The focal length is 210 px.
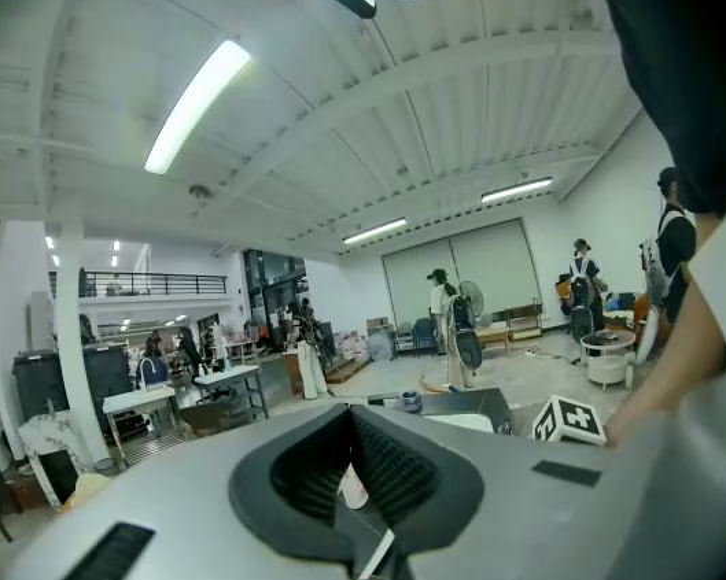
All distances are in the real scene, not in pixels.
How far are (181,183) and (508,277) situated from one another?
5.88 metres

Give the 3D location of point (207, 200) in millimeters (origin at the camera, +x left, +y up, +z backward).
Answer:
(1910, 1151, -2109)

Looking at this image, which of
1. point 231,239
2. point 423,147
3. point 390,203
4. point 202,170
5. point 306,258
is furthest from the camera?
point 306,258

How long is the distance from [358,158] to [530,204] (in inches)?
165.93

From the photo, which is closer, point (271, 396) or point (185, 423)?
point (185, 423)

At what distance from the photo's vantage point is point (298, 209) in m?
2.99

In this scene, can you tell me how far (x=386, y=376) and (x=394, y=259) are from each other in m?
2.73

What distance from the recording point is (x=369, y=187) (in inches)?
111.39

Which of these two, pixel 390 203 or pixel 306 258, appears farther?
pixel 306 258

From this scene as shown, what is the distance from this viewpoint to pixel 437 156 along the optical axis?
2.35 m

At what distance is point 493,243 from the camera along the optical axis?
433.2 cm

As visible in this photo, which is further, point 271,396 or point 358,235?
point 358,235

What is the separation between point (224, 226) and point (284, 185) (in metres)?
1.17

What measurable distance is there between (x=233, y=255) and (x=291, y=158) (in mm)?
4781

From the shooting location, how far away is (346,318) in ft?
17.56

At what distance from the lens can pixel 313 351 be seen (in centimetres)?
326.6

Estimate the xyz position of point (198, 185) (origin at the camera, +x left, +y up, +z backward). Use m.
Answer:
(1.427, 0.949, -1.423)

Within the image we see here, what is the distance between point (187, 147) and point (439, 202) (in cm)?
374.9

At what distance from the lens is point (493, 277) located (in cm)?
433.9

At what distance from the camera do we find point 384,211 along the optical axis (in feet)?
10.94

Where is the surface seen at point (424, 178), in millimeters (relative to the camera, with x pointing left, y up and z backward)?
(-909, 1627, -2816)

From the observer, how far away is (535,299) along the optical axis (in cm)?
395.1

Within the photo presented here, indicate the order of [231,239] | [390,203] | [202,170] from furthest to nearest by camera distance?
1. [390,203]
2. [231,239]
3. [202,170]
